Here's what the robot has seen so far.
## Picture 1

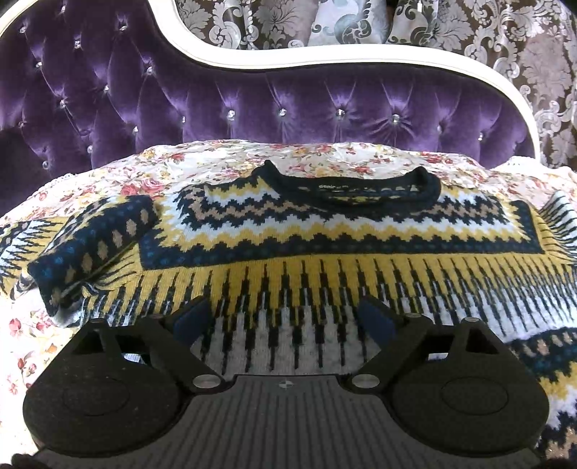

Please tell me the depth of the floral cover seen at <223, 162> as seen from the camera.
0.311 meters
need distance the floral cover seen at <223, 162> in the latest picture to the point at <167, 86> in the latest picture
0.232 meters
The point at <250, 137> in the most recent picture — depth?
0.427 meters
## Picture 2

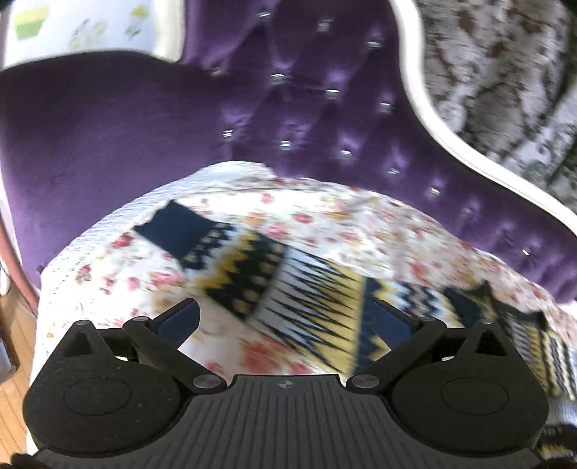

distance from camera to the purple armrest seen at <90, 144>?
0.208 meters
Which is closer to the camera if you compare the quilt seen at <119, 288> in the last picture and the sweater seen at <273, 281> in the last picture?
the quilt
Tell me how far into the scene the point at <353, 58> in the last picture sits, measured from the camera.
0.355 meters
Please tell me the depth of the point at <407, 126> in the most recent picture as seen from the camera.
0.414 meters
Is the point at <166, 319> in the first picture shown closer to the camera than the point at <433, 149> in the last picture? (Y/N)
Y
